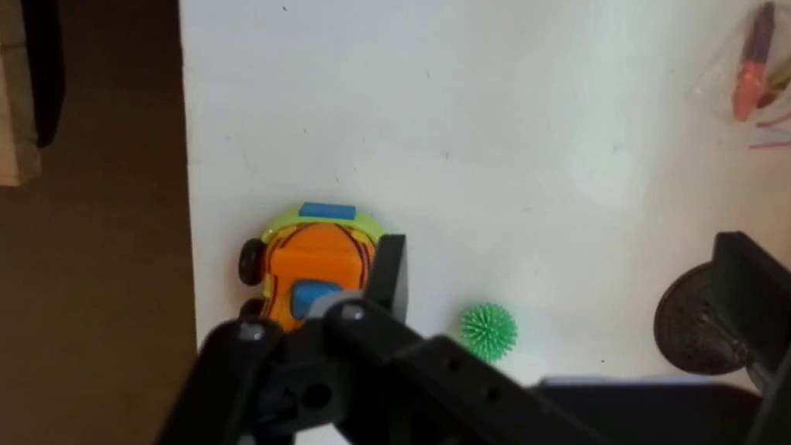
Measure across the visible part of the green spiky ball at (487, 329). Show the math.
Physical size ≈ 3.8 cm
Edges: (466, 308), (509, 351)
Size in pixels = √((509 - 466)² + (351 - 308)²) = 61 px
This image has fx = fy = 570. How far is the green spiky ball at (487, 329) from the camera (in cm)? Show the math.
Depth = focal length × physical size / size in pixels = 570 × 3.8 / 61 = 35.5 cm
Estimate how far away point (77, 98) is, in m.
1.176
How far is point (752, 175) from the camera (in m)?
0.375
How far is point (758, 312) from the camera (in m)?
0.136
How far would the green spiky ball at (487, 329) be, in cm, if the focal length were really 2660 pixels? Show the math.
Depth = focal length × physical size / size in pixels = 2660 × 3.8 / 61 = 165.7 cm
